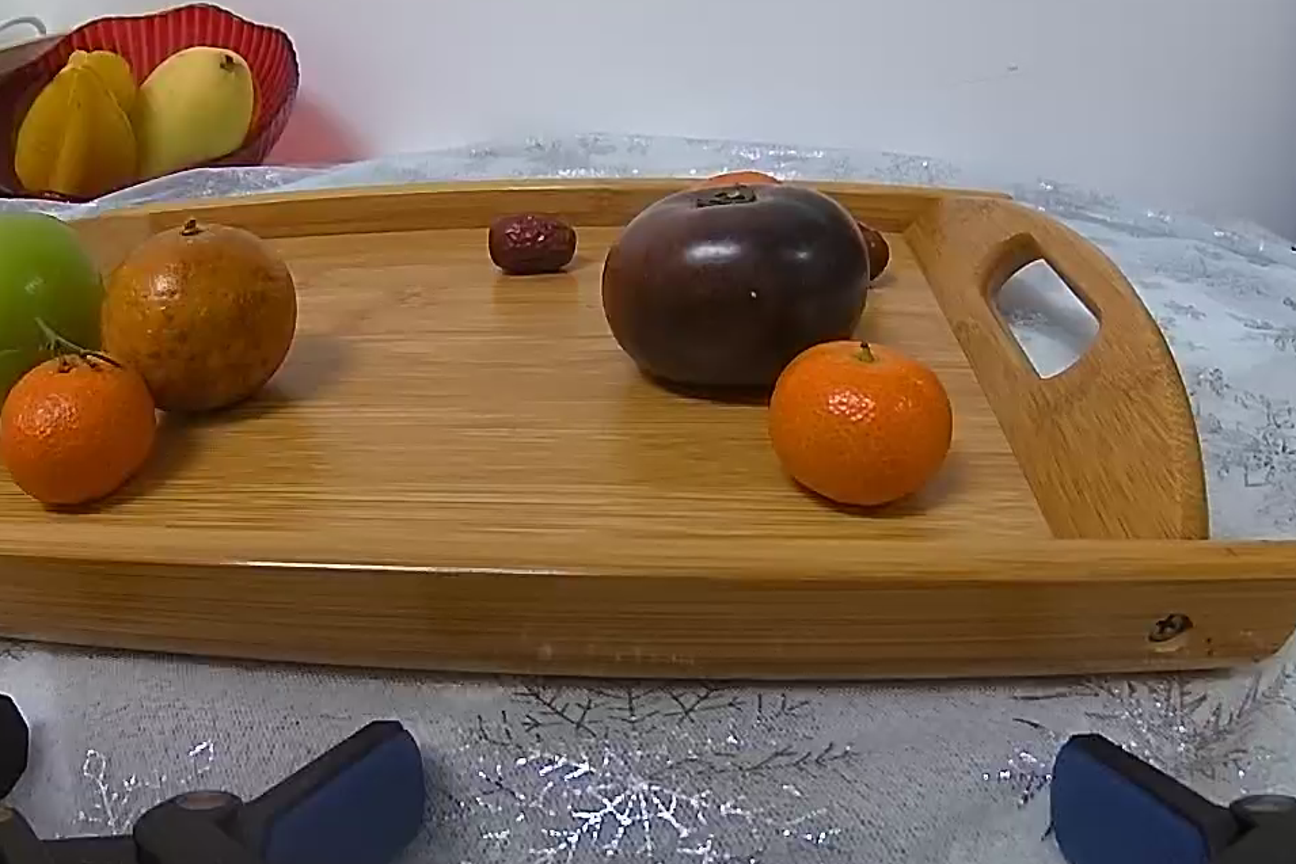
- Need depth of the dark purple fruit from the camera. Measure in inches. Answer in a sentence.
- The depth of the dark purple fruit is 9.1 inches.
- How far apart, point to point, are the stemmed mandarin @ (78, 429) and the bamboo tray @ (482, 605), in inches? Answer in a sentence.
- The distance of the stemmed mandarin @ (78, 429) from the bamboo tray is about 4.5 inches.
- Work out how far the small mandarin @ (858, 422) is from the camera's viewpoint. Measure in inches. Answer in a sentence.
- The photo places the small mandarin @ (858, 422) at a depth of 7.8 inches.
- Which is the closer of the two, the red date or the red bowl? Answer in a sentence.
- Looking at the red date and the red bowl, the camera sits closer to the red date.
- When you look at this picture and think about how far things are from the camera, which would you say is nearer, the green apple or the bamboo tray? Answer in a sentence.
- Checking the green apple against the bamboo tray, the one with less depth is the bamboo tray.
